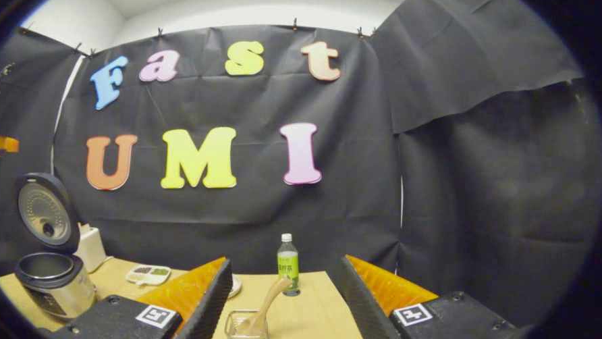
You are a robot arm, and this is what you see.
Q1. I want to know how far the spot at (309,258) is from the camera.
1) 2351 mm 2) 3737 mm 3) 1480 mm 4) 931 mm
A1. 4) 931 mm

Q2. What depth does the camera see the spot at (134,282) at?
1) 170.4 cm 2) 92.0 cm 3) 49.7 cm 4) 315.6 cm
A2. 3) 49.7 cm

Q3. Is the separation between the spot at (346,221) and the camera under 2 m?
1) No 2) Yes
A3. 2) Yes

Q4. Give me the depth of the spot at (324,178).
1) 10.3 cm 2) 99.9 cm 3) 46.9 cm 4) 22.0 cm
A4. 2) 99.9 cm

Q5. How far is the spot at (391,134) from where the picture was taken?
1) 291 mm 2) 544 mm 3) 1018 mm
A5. 3) 1018 mm

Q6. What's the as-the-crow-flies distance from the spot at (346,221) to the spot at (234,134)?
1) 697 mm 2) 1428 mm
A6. 1) 697 mm

